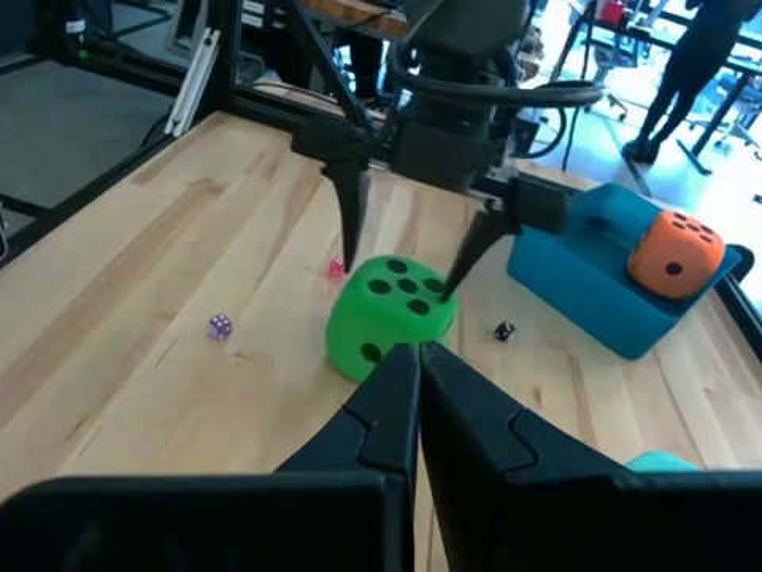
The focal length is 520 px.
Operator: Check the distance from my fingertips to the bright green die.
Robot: Estimated at 248 millimeters.
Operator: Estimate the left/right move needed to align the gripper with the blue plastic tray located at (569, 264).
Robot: Estimate: 180 millimeters right.
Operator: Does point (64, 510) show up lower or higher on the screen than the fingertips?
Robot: In the shot, point (64, 510) appears lower than the fingertips.
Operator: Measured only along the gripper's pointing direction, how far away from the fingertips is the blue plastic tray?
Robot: 394 millimeters forward.
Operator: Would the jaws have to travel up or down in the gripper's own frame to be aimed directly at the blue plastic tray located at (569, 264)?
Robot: The gripper should go down.
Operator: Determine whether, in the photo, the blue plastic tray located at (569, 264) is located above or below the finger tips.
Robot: In the photo, the blue plastic tray located at (569, 264) is above the finger tips.
